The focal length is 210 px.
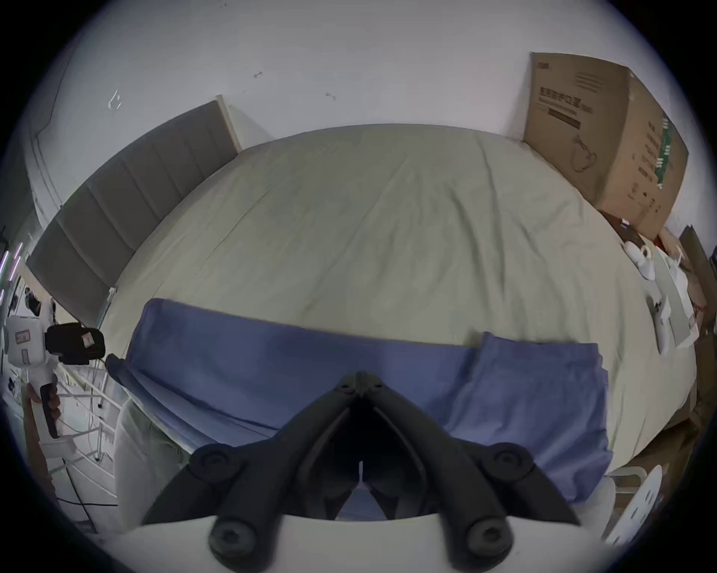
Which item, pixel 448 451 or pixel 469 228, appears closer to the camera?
pixel 448 451

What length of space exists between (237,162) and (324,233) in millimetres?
792

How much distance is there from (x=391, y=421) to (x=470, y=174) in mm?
507

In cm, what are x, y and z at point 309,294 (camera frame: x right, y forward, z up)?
(-5.9, 25.2, -0.9)

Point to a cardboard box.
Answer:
[605,144]

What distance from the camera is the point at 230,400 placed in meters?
0.172

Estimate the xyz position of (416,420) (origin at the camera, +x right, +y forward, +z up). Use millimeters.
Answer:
(20, 62, -46)

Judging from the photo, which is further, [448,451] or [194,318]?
[194,318]

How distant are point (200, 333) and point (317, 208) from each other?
0.924 feet

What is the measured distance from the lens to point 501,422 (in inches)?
5.02

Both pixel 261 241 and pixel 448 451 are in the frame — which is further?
pixel 261 241

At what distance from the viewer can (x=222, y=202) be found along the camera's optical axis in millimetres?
471

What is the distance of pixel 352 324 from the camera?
22.2cm

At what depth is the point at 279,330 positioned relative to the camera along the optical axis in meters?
0.221

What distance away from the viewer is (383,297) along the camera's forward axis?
0.236 meters

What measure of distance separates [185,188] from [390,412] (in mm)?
1045

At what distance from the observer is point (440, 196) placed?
344 mm

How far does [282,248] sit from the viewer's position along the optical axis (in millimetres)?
311
